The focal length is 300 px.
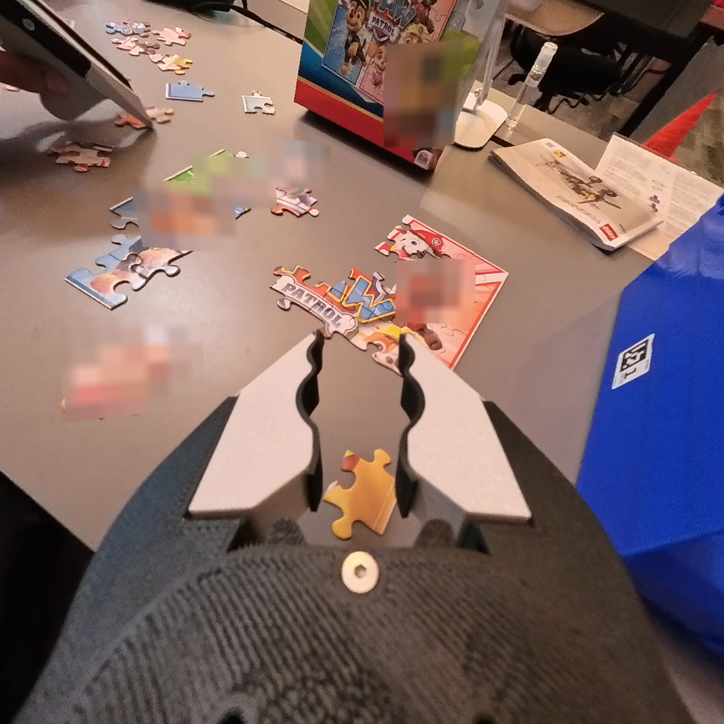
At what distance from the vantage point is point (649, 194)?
42.6cm

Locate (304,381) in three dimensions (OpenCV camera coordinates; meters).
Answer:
(-0.019, 0.006, 0.099)

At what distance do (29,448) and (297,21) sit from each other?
70.7 cm

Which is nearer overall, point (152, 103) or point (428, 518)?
point (428, 518)

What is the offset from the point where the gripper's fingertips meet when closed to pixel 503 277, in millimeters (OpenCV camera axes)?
(137, -67, 141)

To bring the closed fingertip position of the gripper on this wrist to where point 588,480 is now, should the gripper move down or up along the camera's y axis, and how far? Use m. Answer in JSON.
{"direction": "down", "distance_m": 0.090}

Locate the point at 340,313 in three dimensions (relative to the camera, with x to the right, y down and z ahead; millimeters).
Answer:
(-17, -39, 241)

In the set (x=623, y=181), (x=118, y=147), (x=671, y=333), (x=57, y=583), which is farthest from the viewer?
(x=623, y=181)

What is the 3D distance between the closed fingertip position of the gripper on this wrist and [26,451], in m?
0.190

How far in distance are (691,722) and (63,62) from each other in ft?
1.420

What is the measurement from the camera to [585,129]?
2256mm

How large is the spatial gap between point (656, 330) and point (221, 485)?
0.963 ft

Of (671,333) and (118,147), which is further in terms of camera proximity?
(118,147)

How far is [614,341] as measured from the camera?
269 mm

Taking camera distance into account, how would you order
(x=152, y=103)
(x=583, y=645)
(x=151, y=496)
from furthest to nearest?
(x=152, y=103)
(x=151, y=496)
(x=583, y=645)

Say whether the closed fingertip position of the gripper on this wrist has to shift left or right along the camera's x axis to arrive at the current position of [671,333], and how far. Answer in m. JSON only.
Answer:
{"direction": "right", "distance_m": 0.204}

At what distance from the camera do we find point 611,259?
33.8 cm

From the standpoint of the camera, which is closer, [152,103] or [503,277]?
[503,277]

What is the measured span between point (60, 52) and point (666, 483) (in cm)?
47.3

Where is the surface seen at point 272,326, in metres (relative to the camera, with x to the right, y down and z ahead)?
(-0.066, -0.026, 0.225)

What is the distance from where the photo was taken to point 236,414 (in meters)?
0.086

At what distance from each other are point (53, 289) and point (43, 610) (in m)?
0.191

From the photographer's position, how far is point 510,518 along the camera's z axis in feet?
0.203

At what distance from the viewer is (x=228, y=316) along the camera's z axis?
223 millimetres

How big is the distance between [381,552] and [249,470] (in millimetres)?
35

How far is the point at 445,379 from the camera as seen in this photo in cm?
10.1

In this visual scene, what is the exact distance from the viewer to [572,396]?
24.1 cm
